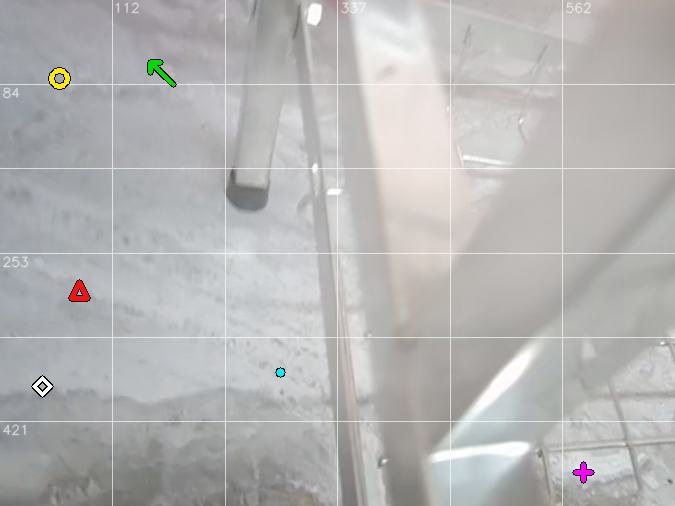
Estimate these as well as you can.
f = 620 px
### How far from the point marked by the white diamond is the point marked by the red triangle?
3.4 cm

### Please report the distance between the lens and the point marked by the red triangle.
22.9 cm

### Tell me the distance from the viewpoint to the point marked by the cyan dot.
22.7 cm

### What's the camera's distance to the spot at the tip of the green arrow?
30.0 cm

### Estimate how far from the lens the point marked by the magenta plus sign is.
23.0 cm

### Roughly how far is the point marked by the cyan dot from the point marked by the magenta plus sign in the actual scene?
12.6 cm

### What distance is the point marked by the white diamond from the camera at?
20.7 cm

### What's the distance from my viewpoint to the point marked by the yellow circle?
28.1 cm

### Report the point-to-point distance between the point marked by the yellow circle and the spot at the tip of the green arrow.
3.7 cm

